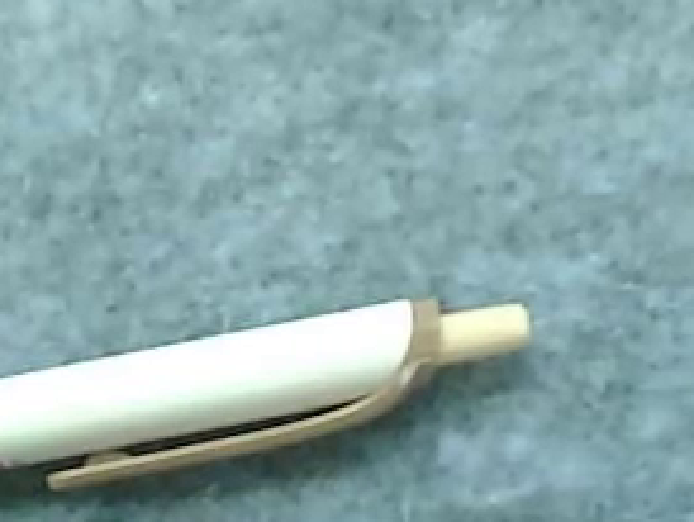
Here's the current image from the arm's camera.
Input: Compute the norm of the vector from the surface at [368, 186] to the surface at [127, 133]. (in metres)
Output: 0.031 m
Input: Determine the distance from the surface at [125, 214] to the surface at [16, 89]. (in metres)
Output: 0.022 m
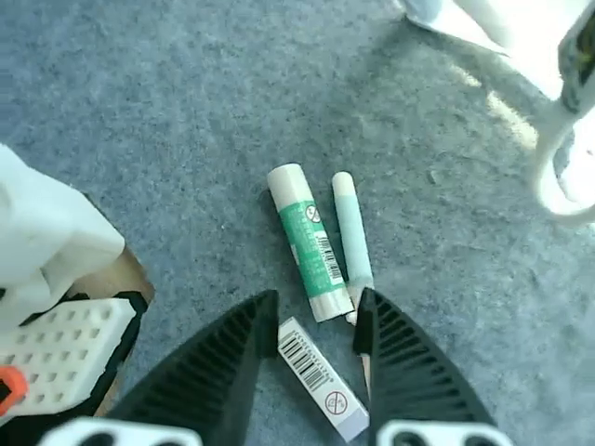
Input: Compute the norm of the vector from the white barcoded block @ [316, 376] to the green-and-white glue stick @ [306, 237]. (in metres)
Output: 0.065 m
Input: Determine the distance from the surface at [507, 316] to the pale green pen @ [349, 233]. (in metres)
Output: 0.089 m
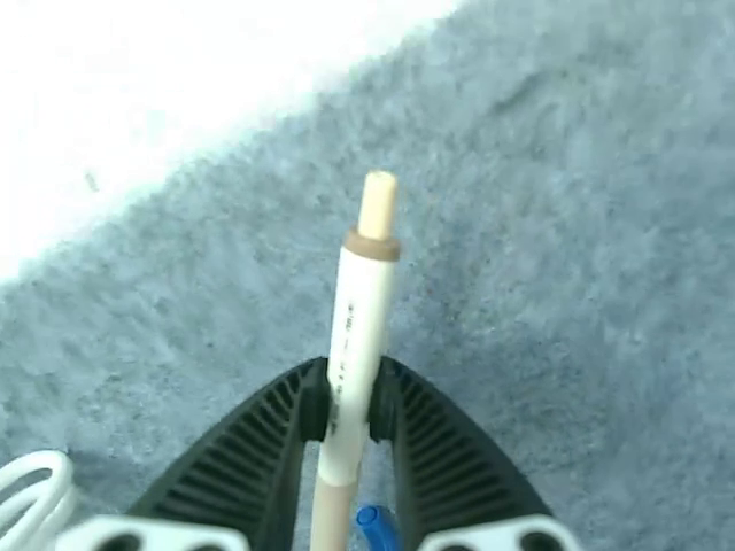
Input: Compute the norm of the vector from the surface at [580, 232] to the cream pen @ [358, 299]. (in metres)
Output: 0.068 m
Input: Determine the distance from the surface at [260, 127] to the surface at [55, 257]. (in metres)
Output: 0.071 m
